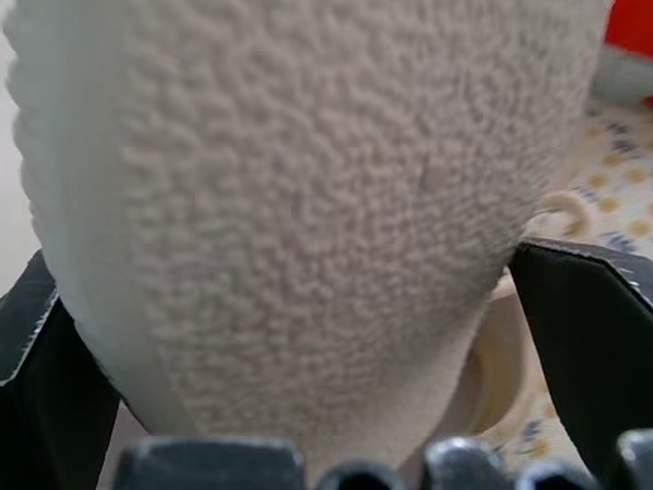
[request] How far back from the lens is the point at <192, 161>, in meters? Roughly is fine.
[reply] 0.05 metres.
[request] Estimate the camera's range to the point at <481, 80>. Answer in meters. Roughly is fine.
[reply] 0.07 metres.
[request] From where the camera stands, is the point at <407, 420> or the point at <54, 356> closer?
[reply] The point at <54, 356>.
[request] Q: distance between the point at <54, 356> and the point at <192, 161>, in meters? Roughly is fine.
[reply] 0.03 metres.
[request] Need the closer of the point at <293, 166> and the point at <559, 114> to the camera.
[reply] The point at <293, 166>.
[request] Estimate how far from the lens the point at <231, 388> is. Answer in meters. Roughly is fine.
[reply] 0.06 metres.
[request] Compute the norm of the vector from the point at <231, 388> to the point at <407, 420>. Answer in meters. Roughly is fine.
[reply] 0.04 metres.
